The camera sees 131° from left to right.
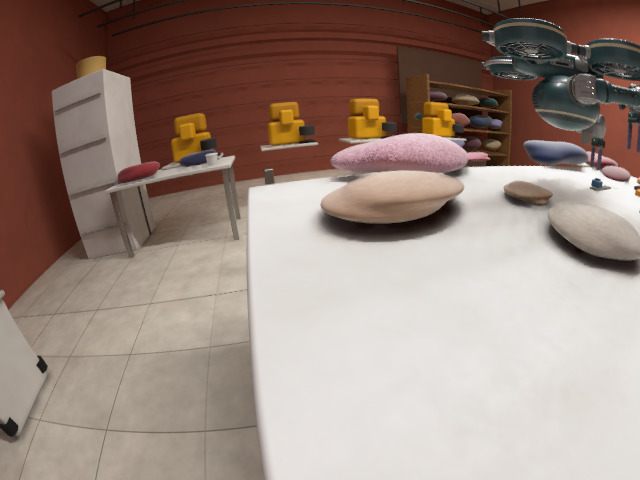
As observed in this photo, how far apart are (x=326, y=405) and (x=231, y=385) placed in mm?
1069

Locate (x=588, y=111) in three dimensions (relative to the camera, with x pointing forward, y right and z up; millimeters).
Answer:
(555, 906, 433)

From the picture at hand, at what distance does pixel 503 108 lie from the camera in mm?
4597

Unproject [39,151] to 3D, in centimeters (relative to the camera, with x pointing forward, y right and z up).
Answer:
(206.8, -346.3, 109.3)

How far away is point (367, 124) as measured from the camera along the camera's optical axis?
310.7cm

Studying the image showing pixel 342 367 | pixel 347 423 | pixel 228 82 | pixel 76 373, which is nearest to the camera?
pixel 347 423

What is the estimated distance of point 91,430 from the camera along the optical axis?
73.7 cm

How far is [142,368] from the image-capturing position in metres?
1.133

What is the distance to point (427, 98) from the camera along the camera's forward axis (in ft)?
13.136

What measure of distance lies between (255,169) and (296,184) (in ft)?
14.483

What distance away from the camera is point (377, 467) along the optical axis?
163 millimetres

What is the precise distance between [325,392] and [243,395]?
100.7cm

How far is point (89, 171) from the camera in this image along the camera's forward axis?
6.719ft

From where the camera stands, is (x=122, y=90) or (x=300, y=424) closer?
(x=300, y=424)

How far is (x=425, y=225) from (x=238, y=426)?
98.9 cm

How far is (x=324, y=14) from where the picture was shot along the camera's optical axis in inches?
163.79

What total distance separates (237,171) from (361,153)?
14.855 ft

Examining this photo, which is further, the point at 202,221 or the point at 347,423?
the point at 202,221

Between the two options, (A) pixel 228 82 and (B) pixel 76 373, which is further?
(A) pixel 228 82

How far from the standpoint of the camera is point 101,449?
2.197 feet

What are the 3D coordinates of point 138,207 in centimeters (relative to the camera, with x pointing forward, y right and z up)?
(262.8, -200.8, 36.0)

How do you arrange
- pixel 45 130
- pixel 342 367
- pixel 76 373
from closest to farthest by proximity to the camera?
1. pixel 342 367
2. pixel 76 373
3. pixel 45 130

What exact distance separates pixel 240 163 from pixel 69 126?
11.039 ft
